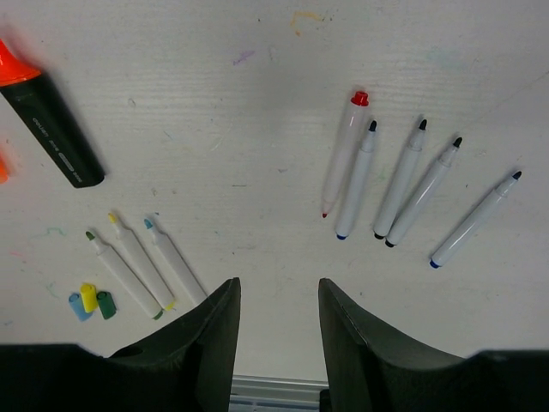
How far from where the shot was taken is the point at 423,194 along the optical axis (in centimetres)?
21.4

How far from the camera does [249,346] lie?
0.357 m

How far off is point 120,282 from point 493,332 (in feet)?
1.099

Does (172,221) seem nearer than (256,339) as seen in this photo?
Yes

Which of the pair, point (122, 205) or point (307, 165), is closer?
point (307, 165)

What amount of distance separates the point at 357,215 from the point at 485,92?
104 mm

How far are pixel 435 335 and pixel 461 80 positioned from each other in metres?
0.236

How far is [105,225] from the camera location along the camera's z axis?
26.5 cm

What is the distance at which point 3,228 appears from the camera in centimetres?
28.0

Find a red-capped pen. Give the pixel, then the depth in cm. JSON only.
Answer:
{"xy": [345, 152], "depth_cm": 19.9}

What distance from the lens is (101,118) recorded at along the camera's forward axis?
8.15 inches

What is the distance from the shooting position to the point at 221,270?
0.935ft

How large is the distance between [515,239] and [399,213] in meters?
0.085

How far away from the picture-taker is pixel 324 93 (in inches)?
7.25

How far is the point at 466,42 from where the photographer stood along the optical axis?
16.2cm

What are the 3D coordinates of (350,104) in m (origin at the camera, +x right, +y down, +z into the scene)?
(0.037, -0.058, 0.181)

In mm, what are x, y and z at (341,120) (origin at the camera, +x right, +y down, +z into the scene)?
(35, -52, 193)

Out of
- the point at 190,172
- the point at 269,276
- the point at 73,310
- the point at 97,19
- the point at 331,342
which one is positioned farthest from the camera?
the point at 73,310
